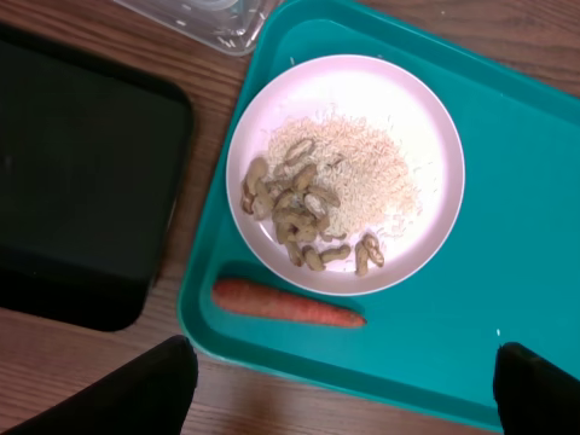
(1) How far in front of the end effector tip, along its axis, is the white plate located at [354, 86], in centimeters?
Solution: 25.0 centimeters in the pointing direction.
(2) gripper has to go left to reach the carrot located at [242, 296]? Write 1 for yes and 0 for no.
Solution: 1
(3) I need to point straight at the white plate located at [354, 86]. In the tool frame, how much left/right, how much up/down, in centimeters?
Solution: Move the gripper 0.6 centimeters right and 3.0 centimeters up.
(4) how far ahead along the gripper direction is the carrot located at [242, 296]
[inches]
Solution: 6.9 inches forward.
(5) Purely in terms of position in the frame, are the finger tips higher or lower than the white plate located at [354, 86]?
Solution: The finger tips are lower in the frame.
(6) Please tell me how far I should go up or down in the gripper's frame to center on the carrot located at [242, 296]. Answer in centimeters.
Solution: The gripper's vertical error to the carrot located at [242, 296], expressed in its own frame, is 11.6 centimeters down.
